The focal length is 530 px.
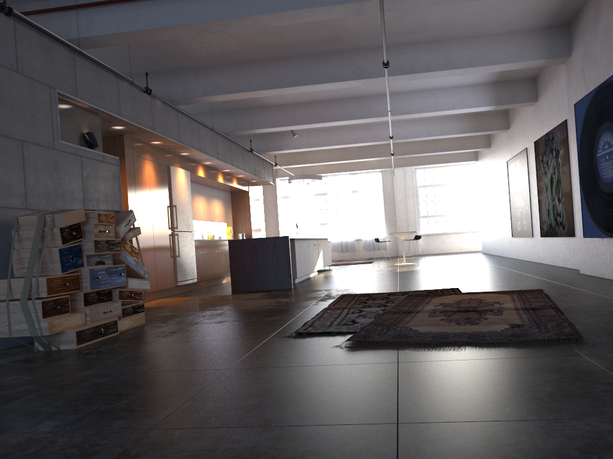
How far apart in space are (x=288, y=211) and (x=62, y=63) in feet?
57.8

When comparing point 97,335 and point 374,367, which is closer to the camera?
point 374,367

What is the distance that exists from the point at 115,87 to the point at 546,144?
8.18 meters

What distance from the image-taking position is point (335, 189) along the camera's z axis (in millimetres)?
23293

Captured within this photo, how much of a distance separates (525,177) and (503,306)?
834 centimetres

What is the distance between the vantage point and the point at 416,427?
7.14 ft

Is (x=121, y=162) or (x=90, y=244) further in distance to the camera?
(x=121, y=162)

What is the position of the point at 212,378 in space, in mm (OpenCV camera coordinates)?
(-717, 843, 3256)

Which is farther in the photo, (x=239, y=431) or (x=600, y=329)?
(x=600, y=329)

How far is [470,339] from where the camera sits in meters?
3.80

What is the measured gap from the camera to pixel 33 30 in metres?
5.65

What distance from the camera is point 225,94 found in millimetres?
9152

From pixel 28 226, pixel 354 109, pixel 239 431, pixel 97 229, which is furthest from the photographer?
pixel 354 109

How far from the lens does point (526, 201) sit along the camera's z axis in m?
12.8

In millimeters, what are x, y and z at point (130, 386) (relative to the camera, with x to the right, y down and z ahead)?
(-1196, 876, 3190)

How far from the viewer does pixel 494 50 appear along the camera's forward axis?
8571 millimetres

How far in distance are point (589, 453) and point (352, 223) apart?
70.1ft

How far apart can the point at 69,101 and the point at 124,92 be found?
4.03ft

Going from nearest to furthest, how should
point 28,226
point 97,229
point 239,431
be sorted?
point 239,431 → point 28,226 → point 97,229

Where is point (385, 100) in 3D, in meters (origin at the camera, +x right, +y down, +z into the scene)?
(1.23, -3.09, 11.67)

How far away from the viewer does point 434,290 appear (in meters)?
7.43

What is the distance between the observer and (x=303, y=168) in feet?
67.9

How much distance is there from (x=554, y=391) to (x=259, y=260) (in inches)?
297
